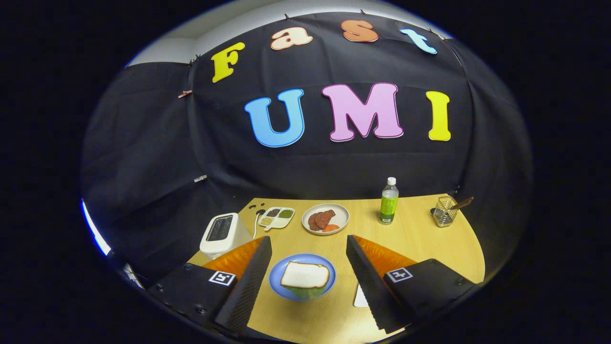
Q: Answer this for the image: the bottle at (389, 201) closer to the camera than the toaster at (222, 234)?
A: No.
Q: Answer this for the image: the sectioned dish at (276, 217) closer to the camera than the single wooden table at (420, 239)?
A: No.
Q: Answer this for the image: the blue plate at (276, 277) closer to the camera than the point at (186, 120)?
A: Yes.
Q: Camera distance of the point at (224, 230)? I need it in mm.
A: Around 428 mm.
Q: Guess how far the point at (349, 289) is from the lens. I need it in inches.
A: Around 12.4 in.
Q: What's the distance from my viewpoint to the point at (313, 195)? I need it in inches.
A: Around 34.6 in.
